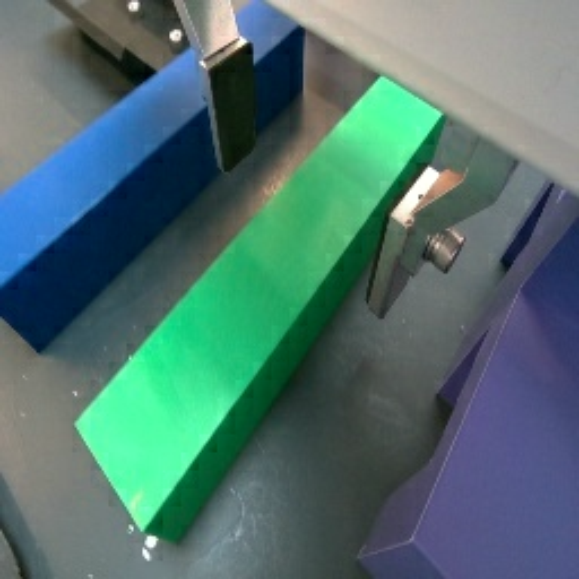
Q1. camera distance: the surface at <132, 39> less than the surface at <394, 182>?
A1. no

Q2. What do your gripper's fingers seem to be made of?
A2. They seem to be made of metal.

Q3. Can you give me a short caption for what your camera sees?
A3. A long green block lies between two gripper fingers, with a blue block and a purple object on either side.

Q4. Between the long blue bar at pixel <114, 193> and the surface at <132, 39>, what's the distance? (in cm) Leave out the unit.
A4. 15.4

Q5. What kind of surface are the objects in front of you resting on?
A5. They are resting on a smooth, dark grey surface with some scuffs and white specks.

